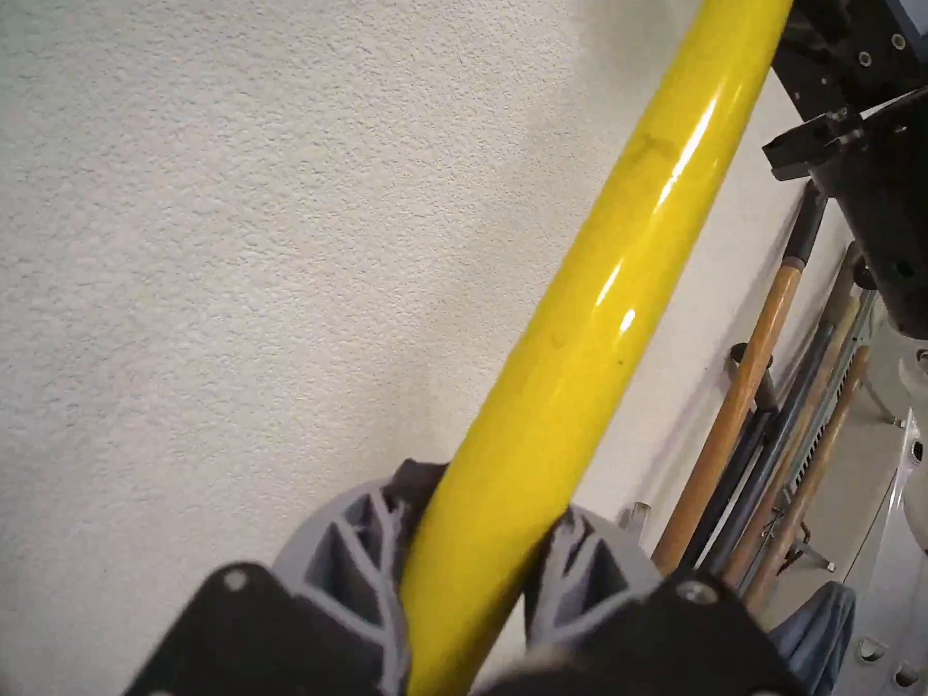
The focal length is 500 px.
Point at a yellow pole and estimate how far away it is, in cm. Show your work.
Pixel: (532, 440)
Endpoints: (549, 287), (648, 339)
Size in the image = √((648 − 549)² + (339 − 287)²) = 112 px
Physical size ≈ 2.5 cm
Distance = focal length × physical size ÷ size in the image = 500 × 2.5 ÷ 112 = 11.2 cm
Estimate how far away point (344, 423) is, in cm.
34.9
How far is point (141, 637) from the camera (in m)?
0.295
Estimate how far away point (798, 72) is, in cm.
16.1
